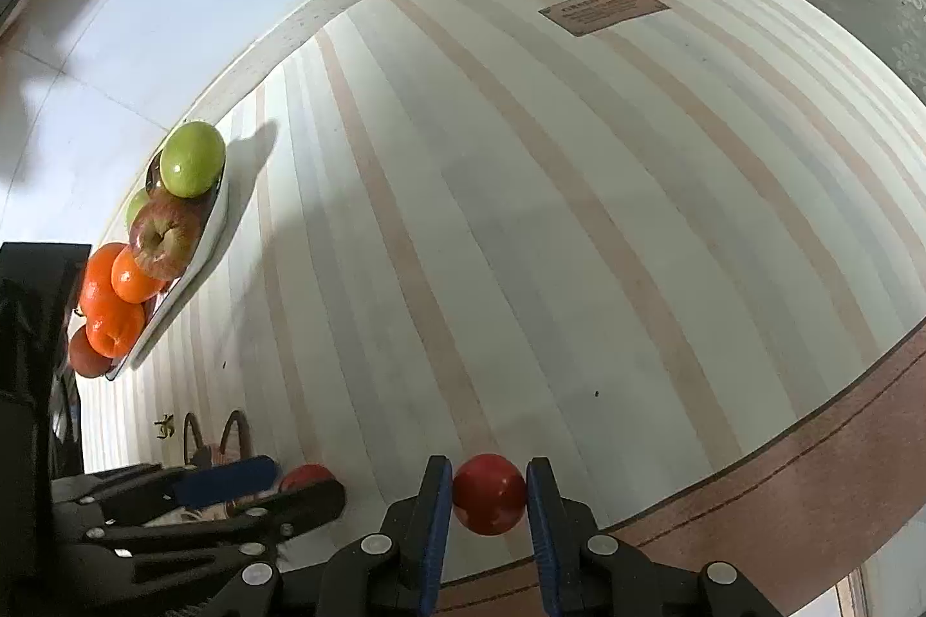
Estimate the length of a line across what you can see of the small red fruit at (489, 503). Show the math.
True size ≈ 2.6 cm
Endpoints: (489, 453), (489, 536)
Size in the image = 536 − 453 = 83 px
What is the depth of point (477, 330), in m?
0.161
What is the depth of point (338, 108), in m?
0.223
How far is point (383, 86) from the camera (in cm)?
21.1
